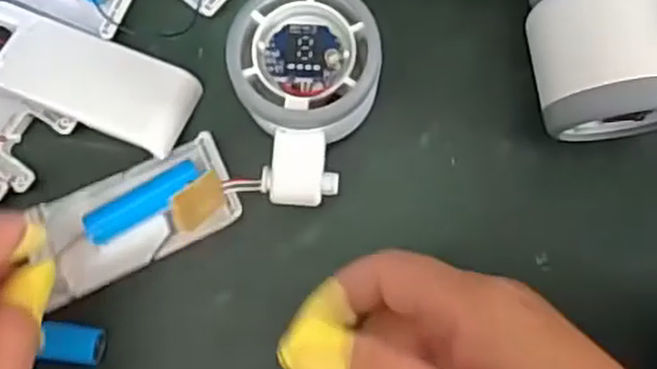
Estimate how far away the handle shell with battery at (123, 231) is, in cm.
31.2
